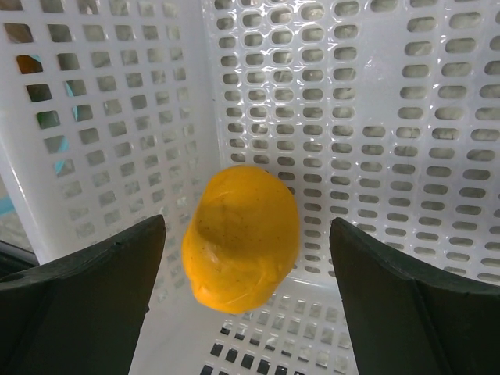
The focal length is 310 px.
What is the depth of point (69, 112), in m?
0.13
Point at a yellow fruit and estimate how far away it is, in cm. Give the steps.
Pixel: (240, 244)
Opposite edges: (213, 307), (272, 175)
Size in the image = √((272 − 213)² + (307 − 175)²) = 145 px
Physical size ≈ 7.6 cm
Depth = focal length × physical size ÷ size in the image = 310 × 7.6 ÷ 145 = 16.2 cm
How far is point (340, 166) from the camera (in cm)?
17.1
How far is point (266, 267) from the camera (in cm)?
15.0
